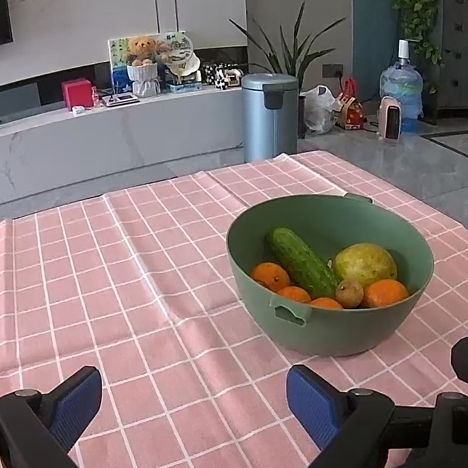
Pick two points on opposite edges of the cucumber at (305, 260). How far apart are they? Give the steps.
Physical size: about 3.3 cm
Endpoints: (289, 275), (314, 252)
Size in the image = sqrt((314 - 289)^2 + (275 - 252)^2) = 34 px
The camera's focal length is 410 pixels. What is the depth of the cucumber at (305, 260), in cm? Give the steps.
Depth = focal length * physical size / size in the image = 410 * 3.3 / 34 = 39.8 cm
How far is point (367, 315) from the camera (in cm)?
28.5
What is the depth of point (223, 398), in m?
0.33
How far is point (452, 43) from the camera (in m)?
2.03
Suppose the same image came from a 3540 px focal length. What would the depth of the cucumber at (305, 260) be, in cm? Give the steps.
Depth = focal length * physical size / size in the image = 3540 * 3.3 / 34 = 343.6 cm
